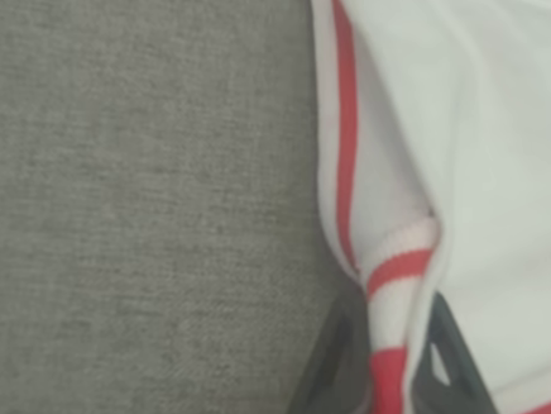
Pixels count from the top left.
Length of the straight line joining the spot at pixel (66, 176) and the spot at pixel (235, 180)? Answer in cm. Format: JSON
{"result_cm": 3.1}
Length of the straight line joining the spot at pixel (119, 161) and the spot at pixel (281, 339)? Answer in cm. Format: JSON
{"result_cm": 4.8}
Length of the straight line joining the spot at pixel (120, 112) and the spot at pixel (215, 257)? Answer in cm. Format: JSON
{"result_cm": 3.7}
